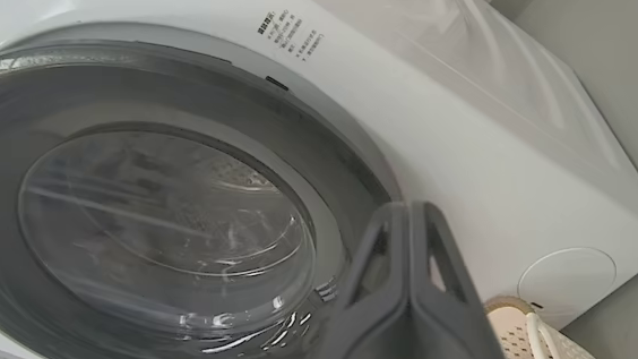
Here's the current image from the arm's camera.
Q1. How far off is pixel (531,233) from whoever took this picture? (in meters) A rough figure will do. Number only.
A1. 0.55

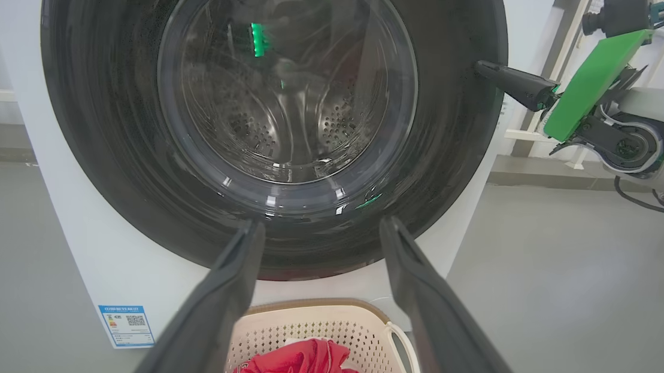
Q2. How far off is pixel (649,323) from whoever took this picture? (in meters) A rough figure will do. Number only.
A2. 0.74

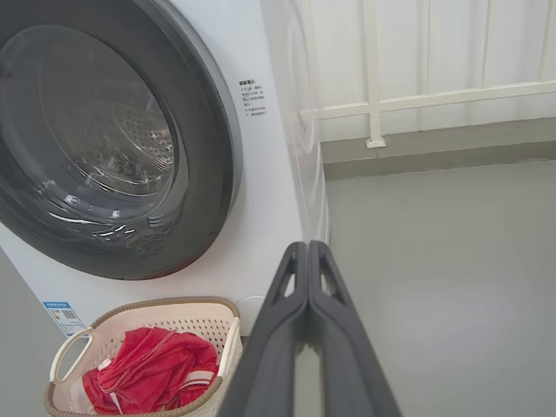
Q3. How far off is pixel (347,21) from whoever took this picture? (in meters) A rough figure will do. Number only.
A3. 1.31

